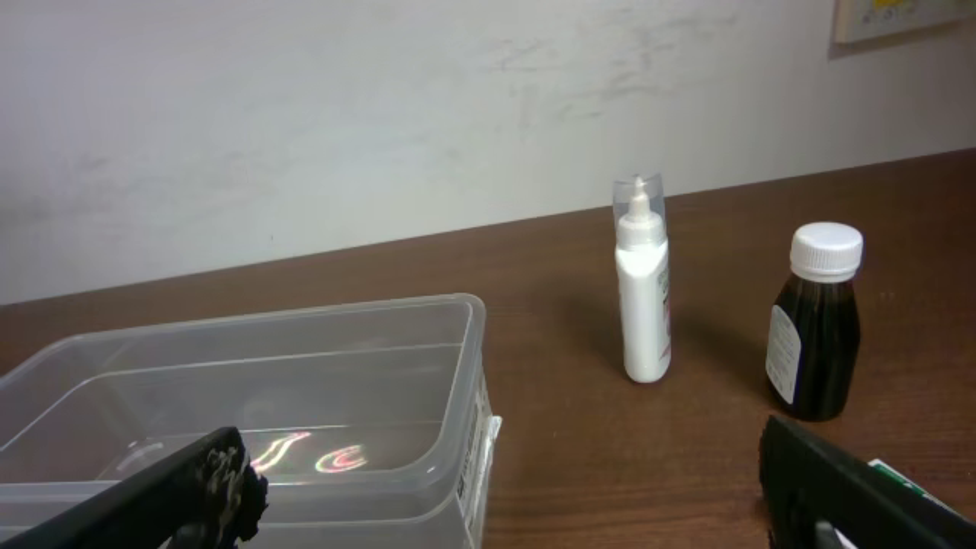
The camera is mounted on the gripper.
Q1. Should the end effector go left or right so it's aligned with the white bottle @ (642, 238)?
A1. Right!

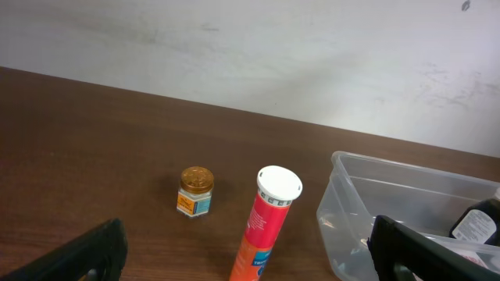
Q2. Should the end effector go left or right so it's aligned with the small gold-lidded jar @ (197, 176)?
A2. Left!

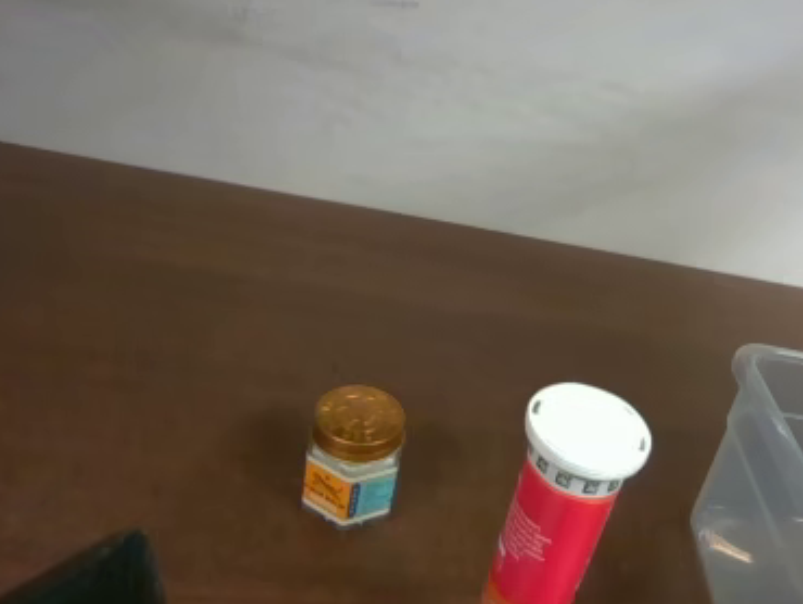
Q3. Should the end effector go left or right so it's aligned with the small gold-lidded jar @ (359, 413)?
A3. Left!

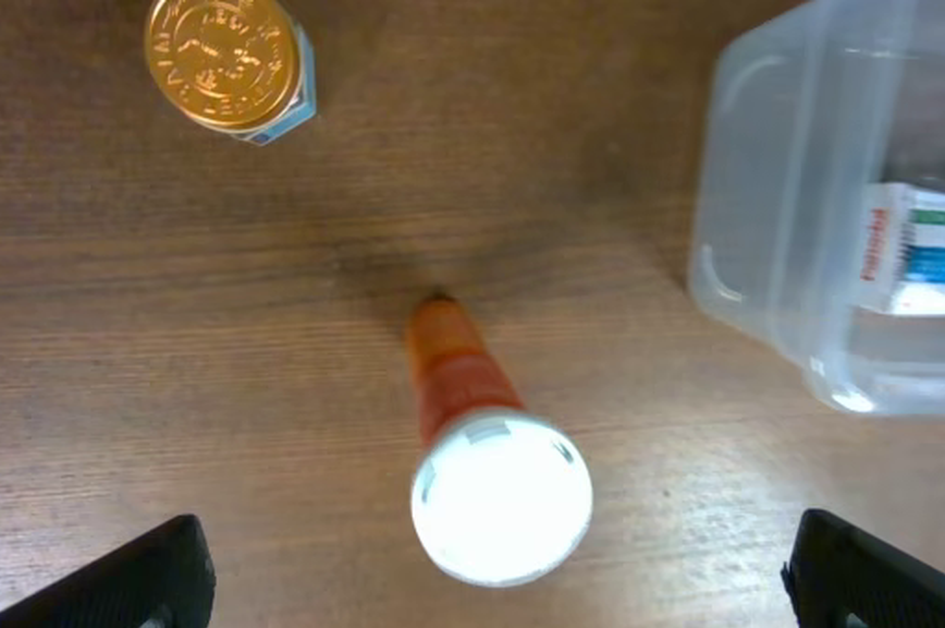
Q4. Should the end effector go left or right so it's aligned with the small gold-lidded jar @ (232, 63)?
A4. Left!

